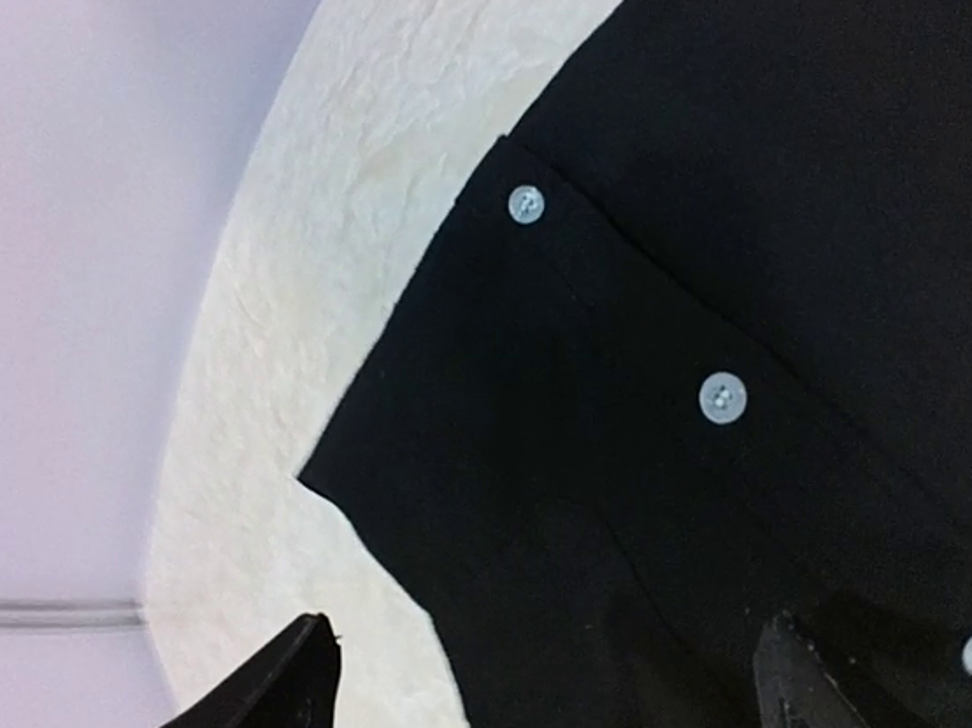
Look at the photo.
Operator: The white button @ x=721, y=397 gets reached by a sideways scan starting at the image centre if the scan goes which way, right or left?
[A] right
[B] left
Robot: A
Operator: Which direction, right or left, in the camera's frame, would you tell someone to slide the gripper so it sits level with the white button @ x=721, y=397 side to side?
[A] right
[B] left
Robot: A
